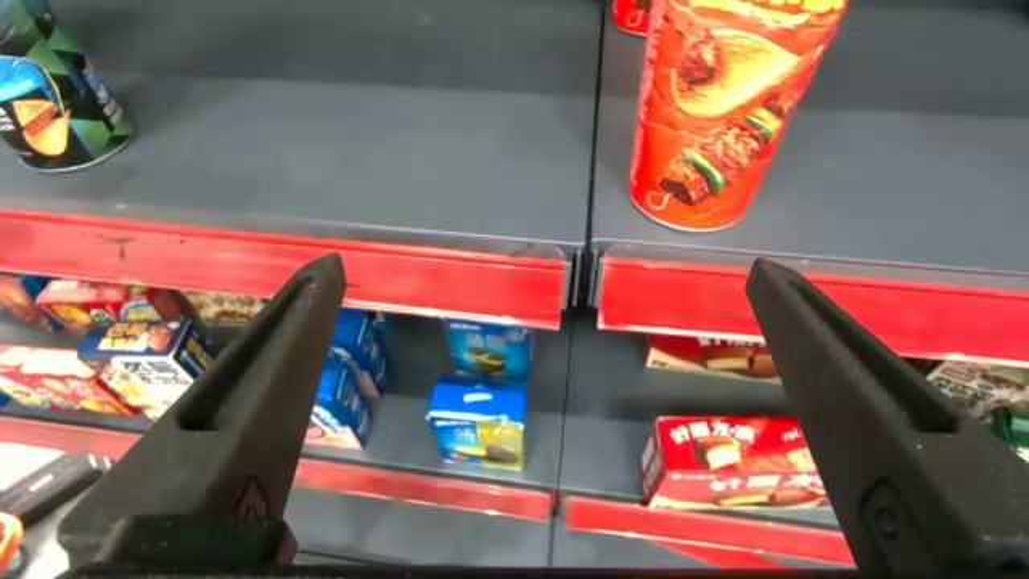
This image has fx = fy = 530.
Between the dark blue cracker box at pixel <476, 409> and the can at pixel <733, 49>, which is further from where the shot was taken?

dark blue cracker box

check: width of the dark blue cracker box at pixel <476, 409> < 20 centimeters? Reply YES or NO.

YES

